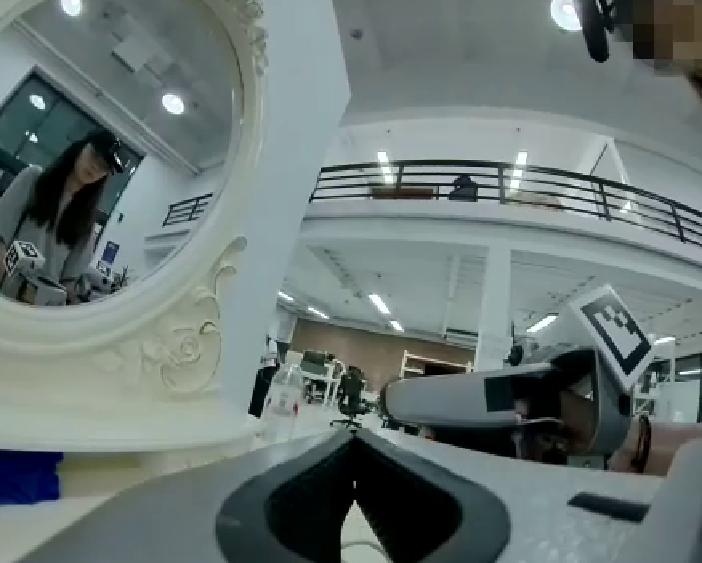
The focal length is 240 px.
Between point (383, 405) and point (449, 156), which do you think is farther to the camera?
point (449, 156)

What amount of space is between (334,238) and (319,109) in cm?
228.2

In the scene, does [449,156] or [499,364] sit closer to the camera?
[499,364]

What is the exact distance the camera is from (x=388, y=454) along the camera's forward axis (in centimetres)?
7.4

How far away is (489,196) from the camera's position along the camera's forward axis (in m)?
2.752

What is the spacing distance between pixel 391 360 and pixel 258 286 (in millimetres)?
5597

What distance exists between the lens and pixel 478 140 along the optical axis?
3.857m

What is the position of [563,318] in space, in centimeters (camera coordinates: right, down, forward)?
(13.9, 2.0, 12.7)

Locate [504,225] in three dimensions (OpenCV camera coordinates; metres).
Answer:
(1.596, -0.620, 2.305)

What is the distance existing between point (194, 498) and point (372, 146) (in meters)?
5.399

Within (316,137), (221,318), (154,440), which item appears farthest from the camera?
(316,137)

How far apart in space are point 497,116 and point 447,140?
0.999 m

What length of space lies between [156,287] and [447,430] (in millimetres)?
391

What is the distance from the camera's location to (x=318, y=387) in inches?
205.14

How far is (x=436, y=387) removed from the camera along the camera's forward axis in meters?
0.123

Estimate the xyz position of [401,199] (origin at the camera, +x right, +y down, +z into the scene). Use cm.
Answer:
(57.9, -95.2, 274.3)

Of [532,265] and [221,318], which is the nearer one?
[221,318]

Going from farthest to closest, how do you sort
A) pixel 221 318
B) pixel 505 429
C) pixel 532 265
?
pixel 532 265 > pixel 221 318 > pixel 505 429

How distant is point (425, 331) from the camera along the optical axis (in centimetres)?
551.4

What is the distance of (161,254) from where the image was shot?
4.443 metres

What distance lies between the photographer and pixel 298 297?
5.630m

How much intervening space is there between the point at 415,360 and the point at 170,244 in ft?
19.877

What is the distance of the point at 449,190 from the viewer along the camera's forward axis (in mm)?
3013
